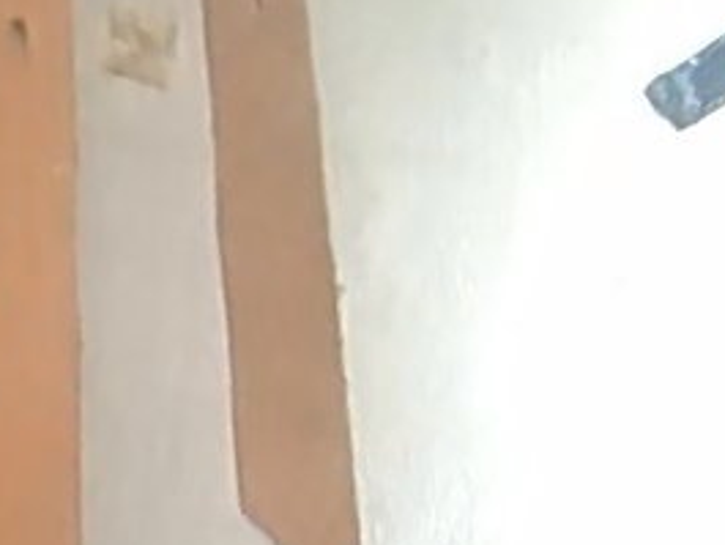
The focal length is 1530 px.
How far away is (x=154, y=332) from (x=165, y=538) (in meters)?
0.033

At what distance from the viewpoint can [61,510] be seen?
233mm

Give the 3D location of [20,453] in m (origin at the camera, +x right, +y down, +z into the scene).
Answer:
(-0.051, 0.027, 0.237)

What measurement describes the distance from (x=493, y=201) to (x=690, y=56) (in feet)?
0.134

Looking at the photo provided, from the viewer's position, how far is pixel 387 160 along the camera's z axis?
0.248 metres

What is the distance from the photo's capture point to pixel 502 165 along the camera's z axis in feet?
0.809

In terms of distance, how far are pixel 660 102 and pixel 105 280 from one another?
0.094 meters

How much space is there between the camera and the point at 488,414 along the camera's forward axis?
0.234m

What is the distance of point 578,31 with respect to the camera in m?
0.251

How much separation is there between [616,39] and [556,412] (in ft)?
0.208

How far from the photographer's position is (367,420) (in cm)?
23.4

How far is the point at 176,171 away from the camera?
0.830 feet

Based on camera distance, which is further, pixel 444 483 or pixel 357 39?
pixel 357 39

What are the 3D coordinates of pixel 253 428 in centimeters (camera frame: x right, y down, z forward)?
(-1.6, 2.4, 23.6)

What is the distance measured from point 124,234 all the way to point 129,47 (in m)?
0.032

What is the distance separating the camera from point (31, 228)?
0.816 feet

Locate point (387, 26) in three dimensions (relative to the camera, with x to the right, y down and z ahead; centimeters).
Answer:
(0.4, -4.1, 25.4)

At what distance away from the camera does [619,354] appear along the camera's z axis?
23.5cm

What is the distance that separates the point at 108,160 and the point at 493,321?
0.070 m
